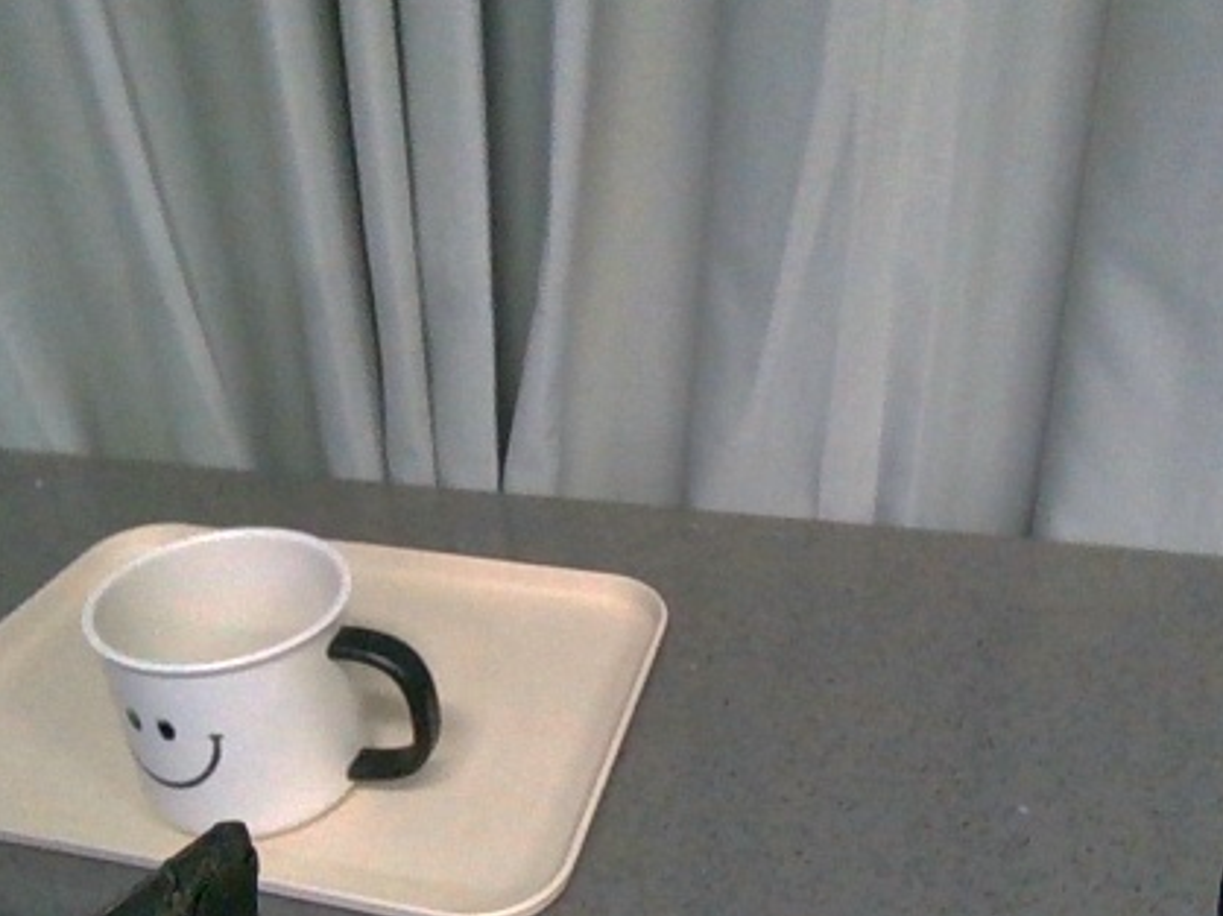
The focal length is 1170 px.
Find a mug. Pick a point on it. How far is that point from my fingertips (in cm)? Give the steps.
Where the fingertips would meet: at (736, 864), depth ≈ 10.0 cm
Mug: at (217, 756), depth ≈ 41.4 cm
Ahead = object depth - fingertip depth = 41.4 - 10.0 = 31.4 cm
Right of the fingertips ≈ -16.0 cm
Down from the fingertips ≈ 3.2 cm
Total distance = sqrt(ahead^2 + right^2 + down^2) = sqrt(31.4^2 + (-16.0)^2 + 3.2^2) = 35.4 cm
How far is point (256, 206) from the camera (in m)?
0.65
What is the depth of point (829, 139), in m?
0.52
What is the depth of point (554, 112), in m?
0.55
